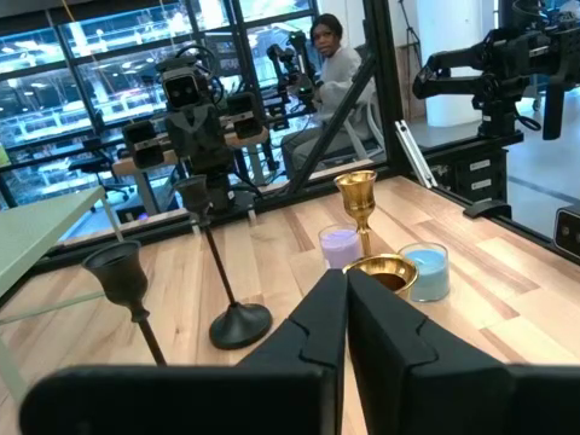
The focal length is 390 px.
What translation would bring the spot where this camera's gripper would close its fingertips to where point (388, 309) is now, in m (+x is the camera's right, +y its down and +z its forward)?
(0.004, -0.001, -0.030)

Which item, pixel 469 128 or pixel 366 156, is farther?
pixel 469 128

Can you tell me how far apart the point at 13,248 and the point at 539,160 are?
344.0 centimetres

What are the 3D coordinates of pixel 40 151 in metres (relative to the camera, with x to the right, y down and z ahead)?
(-2.342, -0.619, 3.786)

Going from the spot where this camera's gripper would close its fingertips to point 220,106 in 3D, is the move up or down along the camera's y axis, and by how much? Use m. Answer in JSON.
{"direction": "up", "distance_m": 0.181}

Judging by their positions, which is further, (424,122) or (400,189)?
(424,122)

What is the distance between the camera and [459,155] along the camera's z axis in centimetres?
78.6

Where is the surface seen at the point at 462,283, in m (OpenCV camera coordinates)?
(0.183, 0.070, 0.404)

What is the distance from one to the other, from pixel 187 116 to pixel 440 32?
393.2cm

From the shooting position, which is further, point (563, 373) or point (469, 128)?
point (469, 128)

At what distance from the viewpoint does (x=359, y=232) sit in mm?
306

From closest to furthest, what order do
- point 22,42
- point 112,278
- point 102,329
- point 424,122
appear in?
point 112,278 → point 102,329 → point 22,42 → point 424,122

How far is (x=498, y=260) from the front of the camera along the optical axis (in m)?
0.428

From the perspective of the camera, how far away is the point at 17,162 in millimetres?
3672

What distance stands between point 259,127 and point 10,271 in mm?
344

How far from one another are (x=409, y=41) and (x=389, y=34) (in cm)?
412.9

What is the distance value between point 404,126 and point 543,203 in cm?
200.4

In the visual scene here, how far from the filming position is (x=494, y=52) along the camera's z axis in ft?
2.468

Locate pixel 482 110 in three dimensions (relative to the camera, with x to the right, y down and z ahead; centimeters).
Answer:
(40.8, -22.7, 80.6)

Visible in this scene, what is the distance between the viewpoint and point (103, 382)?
3.6 cm

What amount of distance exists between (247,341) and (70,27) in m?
4.542

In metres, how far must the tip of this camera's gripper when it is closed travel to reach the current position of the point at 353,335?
0.019

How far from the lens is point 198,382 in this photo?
3.5 centimetres

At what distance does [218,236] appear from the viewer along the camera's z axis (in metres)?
0.707

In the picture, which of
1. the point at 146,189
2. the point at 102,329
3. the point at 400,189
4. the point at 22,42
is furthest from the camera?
the point at 22,42

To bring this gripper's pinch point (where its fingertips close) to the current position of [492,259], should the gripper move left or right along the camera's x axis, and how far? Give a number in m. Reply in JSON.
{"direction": "right", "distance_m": 0.216}

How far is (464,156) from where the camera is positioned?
78.7 centimetres
